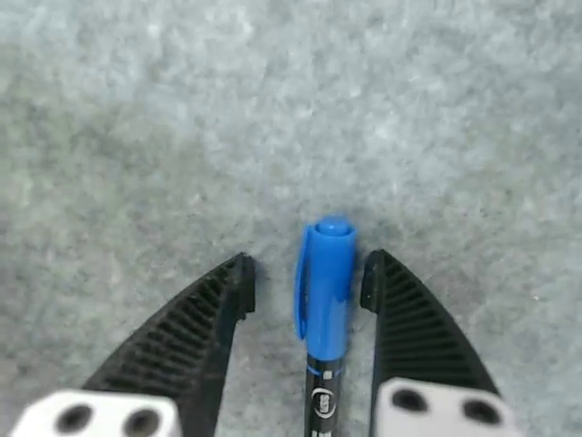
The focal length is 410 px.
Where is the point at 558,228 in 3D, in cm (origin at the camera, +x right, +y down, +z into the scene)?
(7.7, 0.4, 11.6)

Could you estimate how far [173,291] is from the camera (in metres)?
0.121

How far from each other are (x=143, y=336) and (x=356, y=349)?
69mm

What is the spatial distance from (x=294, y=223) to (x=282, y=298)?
0.024m

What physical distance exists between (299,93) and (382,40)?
2.3 centimetres

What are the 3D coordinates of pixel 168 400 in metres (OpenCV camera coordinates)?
(-0.021, 0.034, 0.076)

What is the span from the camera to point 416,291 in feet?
0.339

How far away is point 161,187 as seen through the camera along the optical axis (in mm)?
110

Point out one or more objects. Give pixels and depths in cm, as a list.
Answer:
- blue marker (326, 283): 11.3 cm
- table (137, 109): 10.4 cm

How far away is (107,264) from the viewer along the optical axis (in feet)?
0.395

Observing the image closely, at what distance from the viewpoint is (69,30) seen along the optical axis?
0.322 ft

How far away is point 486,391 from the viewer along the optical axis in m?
0.076

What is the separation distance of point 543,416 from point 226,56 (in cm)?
14.9

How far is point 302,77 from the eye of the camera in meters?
0.101

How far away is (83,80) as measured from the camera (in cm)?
10.2
